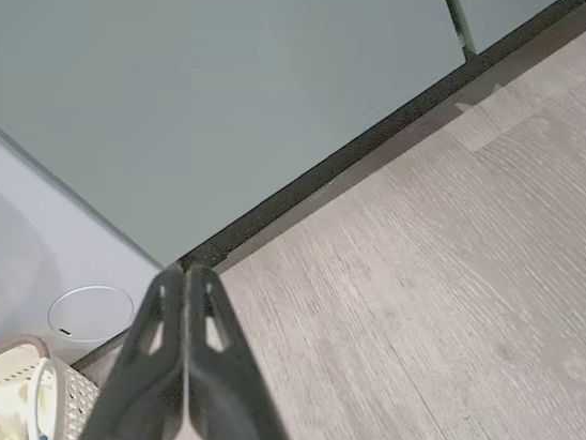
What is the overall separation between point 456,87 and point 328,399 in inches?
15.26

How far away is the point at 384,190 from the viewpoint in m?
0.68

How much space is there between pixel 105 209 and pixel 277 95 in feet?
0.73

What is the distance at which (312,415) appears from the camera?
0.55m

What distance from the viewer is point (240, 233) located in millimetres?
674

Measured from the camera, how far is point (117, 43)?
44.4 cm

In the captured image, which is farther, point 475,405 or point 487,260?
point 487,260

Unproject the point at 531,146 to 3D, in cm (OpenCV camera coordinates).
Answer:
(25.4, -8.0, 62.1)

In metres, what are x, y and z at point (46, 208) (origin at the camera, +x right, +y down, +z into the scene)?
(-0.264, -0.012, 0.523)

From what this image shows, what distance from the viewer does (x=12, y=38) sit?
0.40m

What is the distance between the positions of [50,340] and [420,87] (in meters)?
0.56

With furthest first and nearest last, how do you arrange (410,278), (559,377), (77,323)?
(77,323)
(410,278)
(559,377)

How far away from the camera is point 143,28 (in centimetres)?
44.5

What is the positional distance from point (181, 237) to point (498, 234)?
0.34 m

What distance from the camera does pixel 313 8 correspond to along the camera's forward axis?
49.9cm

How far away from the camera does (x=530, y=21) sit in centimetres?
62.7

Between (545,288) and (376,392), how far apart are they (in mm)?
181

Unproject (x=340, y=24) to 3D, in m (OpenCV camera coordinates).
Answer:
(0.044, -0.189, 0.521)

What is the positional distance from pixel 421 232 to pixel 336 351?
0.534 ft

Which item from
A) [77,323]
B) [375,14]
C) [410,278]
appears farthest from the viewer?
[77,323]

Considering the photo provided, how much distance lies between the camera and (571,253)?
1.745ft

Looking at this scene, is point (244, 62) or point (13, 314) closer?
point (244, 62)
